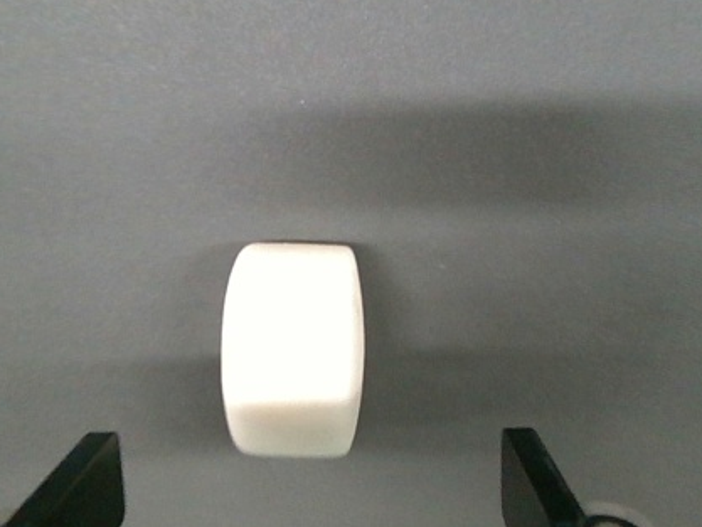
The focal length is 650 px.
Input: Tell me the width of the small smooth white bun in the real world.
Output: ~1.5 inches
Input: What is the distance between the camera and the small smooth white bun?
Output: ~6.6 inches
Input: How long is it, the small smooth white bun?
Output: ~2.3 inches
